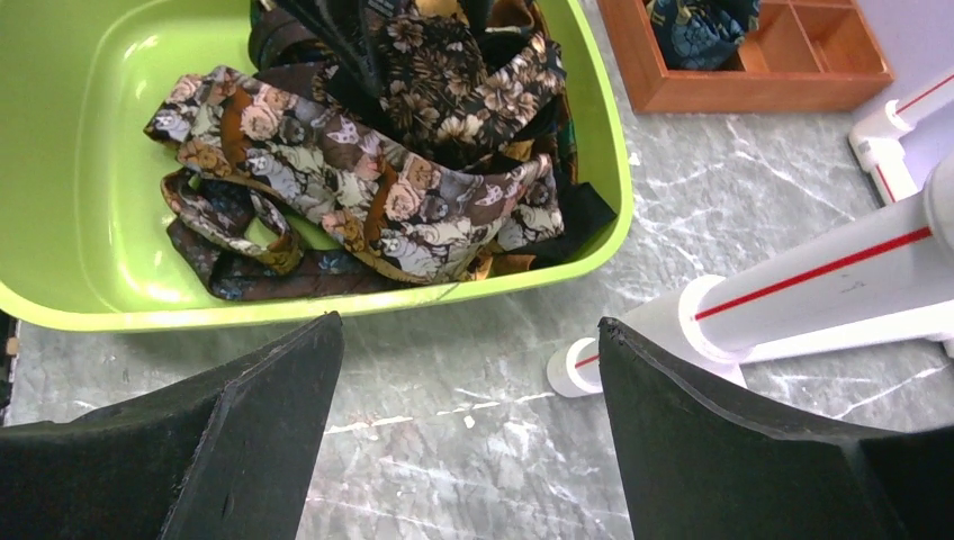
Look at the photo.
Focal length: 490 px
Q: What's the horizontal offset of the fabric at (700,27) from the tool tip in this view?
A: 17.1 centimetres right
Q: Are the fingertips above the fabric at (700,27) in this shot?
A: no
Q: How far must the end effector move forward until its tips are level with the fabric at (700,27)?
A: 30.4 centimetres
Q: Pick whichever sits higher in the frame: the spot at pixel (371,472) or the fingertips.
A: the fingertips
